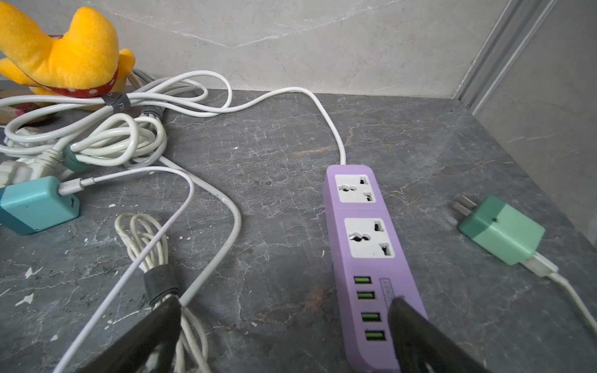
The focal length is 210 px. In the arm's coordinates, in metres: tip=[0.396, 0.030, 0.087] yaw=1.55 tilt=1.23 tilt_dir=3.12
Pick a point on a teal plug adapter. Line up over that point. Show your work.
Teal plug adapter: pixel (54, 206)
Going straight down, the gripper lands at: (286, 341)
Offset right in the picture ≈ -0.214 m
Offset up in the picture ≈ 0.089 m
Picture right, in the arm's axes = (cos(yaw), sin(yaw)) = (cos(1.55), sin(1.55)) = (0.021, 1.000)
Picture up, in the arm's axes = (-sin(yaw), cos(yaw)) = (-1.000, 0.021)
Move = offset right · picture right + offset up · picture up = -0.214 · (0.021, 1.000) + 0.089 · (-1.000, 0.021) = (-0.093, -0.212) m
New position = tip + move = (0.396, 0.030) + (-0.093, -0.212) = (0.303, -0.182) m
Length of the move = √((-0.093)² + (-0.212)²) = 0.232 m
Lined up before moving (within 0.02 m)? 0.232 ≥ 0.02, so no
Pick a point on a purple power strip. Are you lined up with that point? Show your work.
Purple power strip: pixel (372, 272)
Going straight down, the gripper lands at: (286, 341)
Offset right in the picture ≈ 0.062 m
Offset up in the picture ≈ 0.035 m
Picture right, in the arm's axes = (cos(yaw), sin(yaw)) = (cos(1.55), sin(1.55)) = (0.021, 1.000)
Picture up, in the arm's axes = (-sin(yaw), cos(yaw)) = (-1.000, 0.021)
Move = offset right · picture right + offset up · picture up = 0.062 · (0.021, 1.000) + 0.035 · (-1.000, 0.021) = (-0.034, 0.063) m
New position = tip + move = (0.396, 0.030) + (-0.034, 0.063) = (0.362, 0.093) m
Length of the move = √((-0.034)² + 0.063²) = 0.072 m
Lined up (within 0.02 m)? 0.072 ≥ 0.02, so no
